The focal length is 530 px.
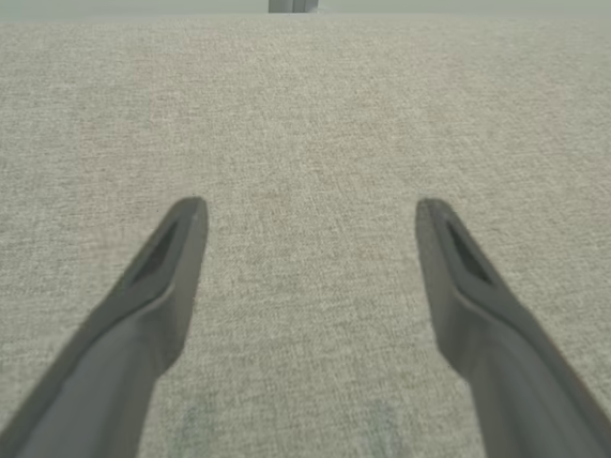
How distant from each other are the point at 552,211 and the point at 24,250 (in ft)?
0.620

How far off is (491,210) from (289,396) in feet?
0.353

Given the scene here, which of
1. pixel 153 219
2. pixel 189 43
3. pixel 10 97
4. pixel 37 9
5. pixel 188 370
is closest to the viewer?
pixel 188 370

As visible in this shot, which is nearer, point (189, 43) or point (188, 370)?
point (188, 370)

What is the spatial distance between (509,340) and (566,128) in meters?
0.201

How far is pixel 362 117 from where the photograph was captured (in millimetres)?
235

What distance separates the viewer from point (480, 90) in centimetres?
26.5

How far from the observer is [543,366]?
7.4 cm

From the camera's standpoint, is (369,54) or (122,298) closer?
(122,298)

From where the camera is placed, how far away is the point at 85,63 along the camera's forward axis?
24.9 cm

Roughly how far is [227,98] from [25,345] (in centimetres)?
13.7

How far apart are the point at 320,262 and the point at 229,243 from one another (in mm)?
31

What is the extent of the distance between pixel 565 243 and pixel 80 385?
0.173 meters

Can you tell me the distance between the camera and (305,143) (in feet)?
0.708

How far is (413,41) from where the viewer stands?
29.7cm

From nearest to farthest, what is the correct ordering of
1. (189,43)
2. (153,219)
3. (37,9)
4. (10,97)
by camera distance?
(153,219) → (10,97) → (189,43) → (37,9)

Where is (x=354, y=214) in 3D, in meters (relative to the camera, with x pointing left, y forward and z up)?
(-0.018, 0.190, 0.005)

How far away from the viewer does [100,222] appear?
17.5cm

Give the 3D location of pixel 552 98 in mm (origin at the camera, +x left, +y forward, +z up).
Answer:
(-128, 266, 67)

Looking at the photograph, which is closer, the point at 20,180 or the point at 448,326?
the point at 448,326

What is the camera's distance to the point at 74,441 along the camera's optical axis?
0.065 m

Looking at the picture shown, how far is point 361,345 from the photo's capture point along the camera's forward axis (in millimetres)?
154

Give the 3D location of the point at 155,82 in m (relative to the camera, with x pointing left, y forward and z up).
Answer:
(0.071, 0.240, 0.069)
